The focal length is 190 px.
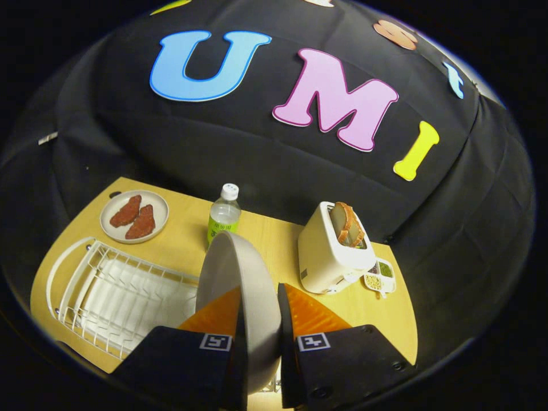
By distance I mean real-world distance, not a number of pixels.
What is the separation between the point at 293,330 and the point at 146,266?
36.8cm

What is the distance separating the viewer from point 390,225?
2.751ft

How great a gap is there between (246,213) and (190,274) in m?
0.290

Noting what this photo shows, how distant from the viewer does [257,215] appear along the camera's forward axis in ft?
1.935

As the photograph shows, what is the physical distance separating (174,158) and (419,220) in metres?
1.158

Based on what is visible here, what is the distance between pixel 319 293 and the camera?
15.50 inches

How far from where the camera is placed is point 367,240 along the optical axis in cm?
39.0

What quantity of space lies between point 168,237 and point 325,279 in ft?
1.265

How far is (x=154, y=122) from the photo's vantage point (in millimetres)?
425

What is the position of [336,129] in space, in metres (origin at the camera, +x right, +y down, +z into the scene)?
(0.187, -0.262, 0.495)

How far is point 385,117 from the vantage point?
466 millimetres

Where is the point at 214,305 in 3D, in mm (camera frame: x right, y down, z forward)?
(-37, 71, 97)

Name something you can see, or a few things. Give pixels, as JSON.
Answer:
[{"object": "dish rack", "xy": [114, 291]}, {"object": "upright plate", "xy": [258, 293]}]

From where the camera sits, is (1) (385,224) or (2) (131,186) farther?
(1) (385,224)

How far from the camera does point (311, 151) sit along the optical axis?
1.778 ft

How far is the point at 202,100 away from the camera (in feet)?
1.334

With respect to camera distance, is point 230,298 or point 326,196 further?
point 326,196

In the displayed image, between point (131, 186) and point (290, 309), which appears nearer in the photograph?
point (290, 309)
